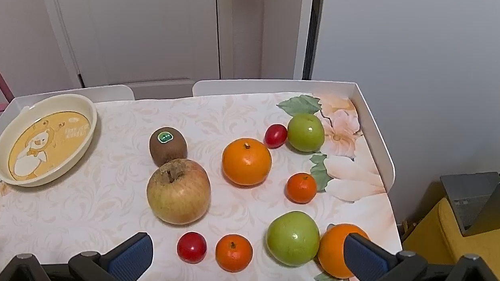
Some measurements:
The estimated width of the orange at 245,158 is 5.9cm.
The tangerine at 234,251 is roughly 3.8cm across.
